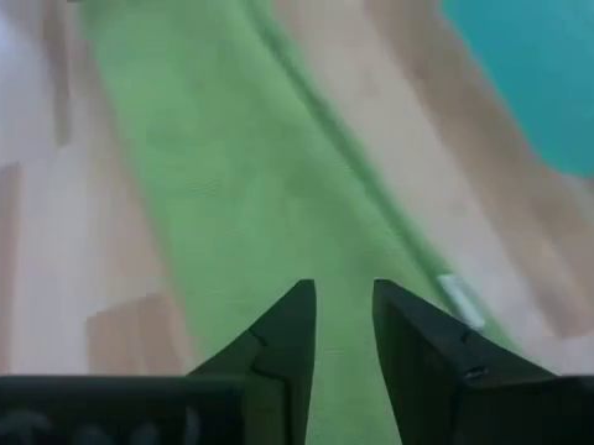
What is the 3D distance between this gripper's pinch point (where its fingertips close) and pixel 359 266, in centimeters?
6.1

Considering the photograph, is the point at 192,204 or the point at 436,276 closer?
the point at 436,276

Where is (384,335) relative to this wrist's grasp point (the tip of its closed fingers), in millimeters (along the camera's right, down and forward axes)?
(7, 7, -16)

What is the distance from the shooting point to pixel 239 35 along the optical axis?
236 millimetres

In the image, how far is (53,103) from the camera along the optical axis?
23.4 cm

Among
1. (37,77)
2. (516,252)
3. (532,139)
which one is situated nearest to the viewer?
(516,252)

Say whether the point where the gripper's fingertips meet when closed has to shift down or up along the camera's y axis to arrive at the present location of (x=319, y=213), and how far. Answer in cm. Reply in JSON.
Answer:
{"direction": "up", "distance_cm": 2.3}

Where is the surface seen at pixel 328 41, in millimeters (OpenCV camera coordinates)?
(18, -101, 224)

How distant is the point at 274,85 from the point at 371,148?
0.066 meters

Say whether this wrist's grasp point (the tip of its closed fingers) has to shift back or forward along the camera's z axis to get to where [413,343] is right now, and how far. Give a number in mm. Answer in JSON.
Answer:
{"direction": "back", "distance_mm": 34}

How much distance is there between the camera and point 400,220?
174mm

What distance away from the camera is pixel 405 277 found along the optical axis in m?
0.163

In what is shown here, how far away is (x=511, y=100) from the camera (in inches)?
7.54

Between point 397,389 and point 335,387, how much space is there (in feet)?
0.229

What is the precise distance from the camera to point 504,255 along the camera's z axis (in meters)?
0.161

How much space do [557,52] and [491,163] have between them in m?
0.077

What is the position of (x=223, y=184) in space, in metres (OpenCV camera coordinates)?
(-0.035, -0.018, 0.194)

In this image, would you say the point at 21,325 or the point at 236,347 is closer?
the point at 236,347

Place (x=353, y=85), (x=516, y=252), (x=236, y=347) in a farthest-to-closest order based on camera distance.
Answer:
1. (x=353, y=85)
2. (x=516, y=252)
3. (x=236, y=347)

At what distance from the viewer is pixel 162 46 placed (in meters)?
0.242

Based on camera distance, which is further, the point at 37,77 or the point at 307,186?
the point at 37,77

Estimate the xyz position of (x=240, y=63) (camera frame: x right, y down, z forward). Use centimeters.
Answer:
(-3.1, -8.9, 22.7)

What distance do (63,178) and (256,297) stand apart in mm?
124

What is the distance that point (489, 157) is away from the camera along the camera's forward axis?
0.180 metres

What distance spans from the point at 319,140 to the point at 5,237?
0.530ft

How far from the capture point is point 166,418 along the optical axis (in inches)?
1.43

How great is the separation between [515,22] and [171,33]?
0.643 feet
